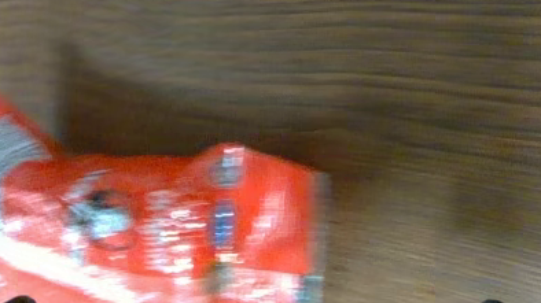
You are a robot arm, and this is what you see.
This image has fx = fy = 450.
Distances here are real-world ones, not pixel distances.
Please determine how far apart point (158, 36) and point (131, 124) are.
3.6 cm
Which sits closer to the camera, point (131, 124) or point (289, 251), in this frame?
Point (289, 251)
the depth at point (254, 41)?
14.8 cm
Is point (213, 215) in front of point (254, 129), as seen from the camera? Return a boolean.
True
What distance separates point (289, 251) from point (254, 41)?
6.9 cm
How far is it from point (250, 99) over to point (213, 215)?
4.5 cm
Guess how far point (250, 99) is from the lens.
15.1 cm
